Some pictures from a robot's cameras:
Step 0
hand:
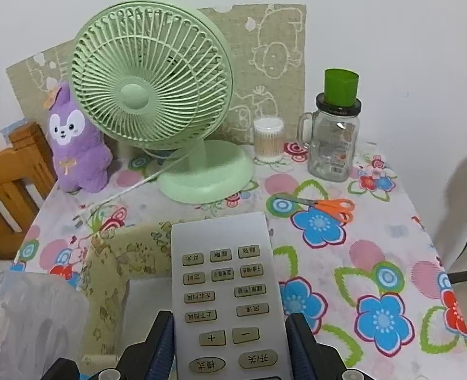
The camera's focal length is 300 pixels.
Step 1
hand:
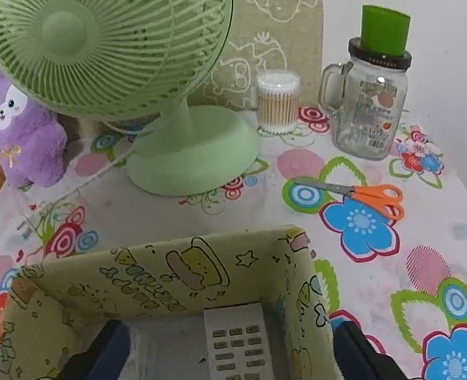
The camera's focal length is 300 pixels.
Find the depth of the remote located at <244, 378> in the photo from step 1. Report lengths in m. 0.167
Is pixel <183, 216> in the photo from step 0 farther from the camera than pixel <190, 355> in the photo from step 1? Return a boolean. True
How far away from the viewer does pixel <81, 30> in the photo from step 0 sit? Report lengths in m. 0.283
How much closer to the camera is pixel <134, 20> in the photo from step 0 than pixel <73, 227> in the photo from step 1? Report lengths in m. 0.046
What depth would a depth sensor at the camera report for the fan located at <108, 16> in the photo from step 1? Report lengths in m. 0.153
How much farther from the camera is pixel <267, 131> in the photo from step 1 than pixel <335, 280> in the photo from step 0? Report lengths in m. 0.057
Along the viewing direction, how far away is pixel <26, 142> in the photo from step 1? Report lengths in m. 0.337
